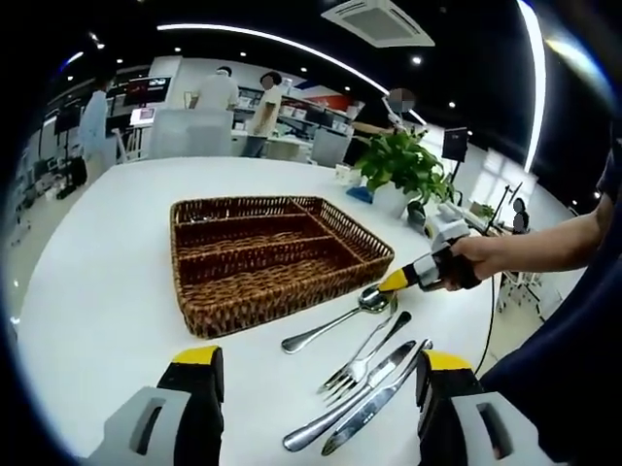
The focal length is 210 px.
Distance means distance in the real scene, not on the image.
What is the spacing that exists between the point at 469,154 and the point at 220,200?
570.4cm

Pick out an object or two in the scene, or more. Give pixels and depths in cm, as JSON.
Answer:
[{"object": "wicker tray", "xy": [272, 253], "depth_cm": 28.9}, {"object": "spoon", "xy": [373, 300], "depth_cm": 30.8}]

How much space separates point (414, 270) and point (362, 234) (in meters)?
0.155

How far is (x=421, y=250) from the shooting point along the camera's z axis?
55.8 cm

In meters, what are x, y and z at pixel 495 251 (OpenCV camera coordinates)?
(0.263, 0.002, 0.231)

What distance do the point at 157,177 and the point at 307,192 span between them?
0.530 metres

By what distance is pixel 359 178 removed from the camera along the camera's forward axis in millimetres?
874

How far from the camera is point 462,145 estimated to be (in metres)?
1.426

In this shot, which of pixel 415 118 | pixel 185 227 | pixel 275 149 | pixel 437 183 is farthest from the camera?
pixel 415 118

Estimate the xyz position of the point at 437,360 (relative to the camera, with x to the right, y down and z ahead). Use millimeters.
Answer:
(60, 57, 83)

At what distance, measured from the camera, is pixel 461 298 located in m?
0.401

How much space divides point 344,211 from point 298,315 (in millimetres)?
442

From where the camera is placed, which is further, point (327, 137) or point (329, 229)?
point (327, 137)

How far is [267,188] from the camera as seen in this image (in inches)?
23.92

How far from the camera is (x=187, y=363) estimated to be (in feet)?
0.240

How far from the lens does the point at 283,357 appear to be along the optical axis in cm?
19.5

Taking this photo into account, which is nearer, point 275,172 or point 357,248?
point 357,248

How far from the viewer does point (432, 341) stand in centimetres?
27.0
